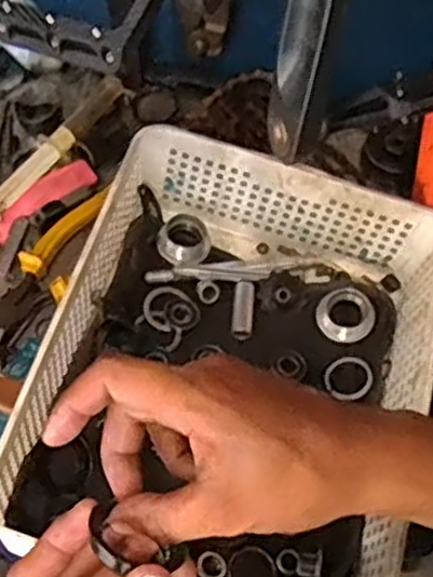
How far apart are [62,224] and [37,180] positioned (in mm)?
56

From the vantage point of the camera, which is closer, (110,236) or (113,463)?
(113,463)

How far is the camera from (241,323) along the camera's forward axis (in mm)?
596

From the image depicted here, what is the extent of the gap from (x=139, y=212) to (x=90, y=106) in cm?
18.3

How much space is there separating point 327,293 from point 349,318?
0.086ft

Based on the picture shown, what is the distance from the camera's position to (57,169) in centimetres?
70.4

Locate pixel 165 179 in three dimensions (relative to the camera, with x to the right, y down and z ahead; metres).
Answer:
(-0.042, -0.086, 0.633)

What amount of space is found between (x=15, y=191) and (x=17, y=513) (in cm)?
30.5

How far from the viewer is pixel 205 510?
0.336 metres

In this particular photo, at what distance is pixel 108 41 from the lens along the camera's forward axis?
1.222ft

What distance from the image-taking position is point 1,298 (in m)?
0.640

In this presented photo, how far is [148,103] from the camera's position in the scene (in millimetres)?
753

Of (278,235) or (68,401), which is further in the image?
(278,235)

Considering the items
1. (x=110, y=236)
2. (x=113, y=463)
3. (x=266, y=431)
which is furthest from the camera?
(x=110, y=236)

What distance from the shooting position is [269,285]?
61.5cm

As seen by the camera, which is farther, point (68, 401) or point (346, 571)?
point (346, 571)

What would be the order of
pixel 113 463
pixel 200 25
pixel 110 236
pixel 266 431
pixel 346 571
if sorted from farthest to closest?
pixel 200 25 → pixel 110 236 → pixel 346 571 → pixel 113 463 → pixel 266 431

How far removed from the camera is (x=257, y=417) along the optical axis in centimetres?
32.6

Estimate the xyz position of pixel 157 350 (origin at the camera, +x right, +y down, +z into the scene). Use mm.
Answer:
(-45, 47, 575)

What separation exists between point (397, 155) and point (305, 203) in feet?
0.398

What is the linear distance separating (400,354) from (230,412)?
28.7 cm

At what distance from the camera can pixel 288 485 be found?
32.7 centimetres

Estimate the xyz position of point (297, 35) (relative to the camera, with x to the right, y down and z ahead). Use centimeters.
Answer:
(3.5, -11.1, 36.1)
